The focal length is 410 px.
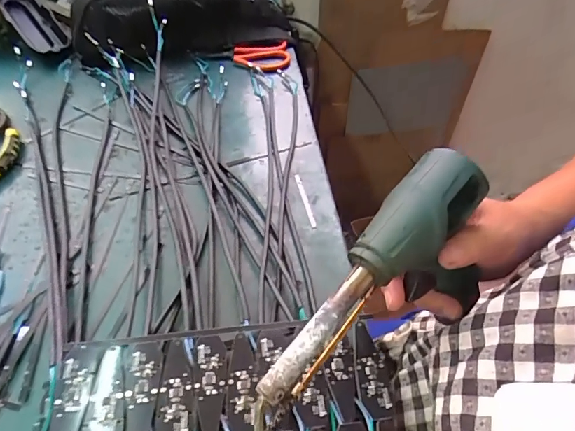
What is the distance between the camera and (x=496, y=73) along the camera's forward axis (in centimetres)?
82.7

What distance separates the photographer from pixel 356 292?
21.2 cm

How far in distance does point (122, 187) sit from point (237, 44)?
0.25 metres

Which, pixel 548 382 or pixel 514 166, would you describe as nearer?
pixel 548 382

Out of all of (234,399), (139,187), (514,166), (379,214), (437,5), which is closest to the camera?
(379,214)

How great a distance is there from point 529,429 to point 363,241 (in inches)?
4.51

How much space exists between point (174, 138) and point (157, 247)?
0.14 metres

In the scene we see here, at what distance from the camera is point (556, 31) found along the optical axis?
0.73 metres

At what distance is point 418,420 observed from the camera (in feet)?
0.92

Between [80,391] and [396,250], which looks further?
[80,391]

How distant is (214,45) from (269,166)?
212mm

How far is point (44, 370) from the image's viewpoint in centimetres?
28.8

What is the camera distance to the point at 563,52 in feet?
2.51

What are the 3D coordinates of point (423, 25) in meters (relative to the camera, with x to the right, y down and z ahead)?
(0.238, -0.331, 0.731)

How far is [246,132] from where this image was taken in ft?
1.51

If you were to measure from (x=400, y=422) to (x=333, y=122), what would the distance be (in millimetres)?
690

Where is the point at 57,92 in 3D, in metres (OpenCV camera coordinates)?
(-0.269, -0.143, 0.489)

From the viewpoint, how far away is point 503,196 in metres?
1.08

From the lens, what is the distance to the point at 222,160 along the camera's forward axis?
0.42 meters

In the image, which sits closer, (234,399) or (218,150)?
(234,399)

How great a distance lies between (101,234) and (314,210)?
0.650ft

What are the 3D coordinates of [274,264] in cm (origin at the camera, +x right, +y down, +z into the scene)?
(-1.1, 4.2, 33.9)

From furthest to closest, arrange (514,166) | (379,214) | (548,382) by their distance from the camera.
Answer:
(514,166) > (379,214) > (548,382)
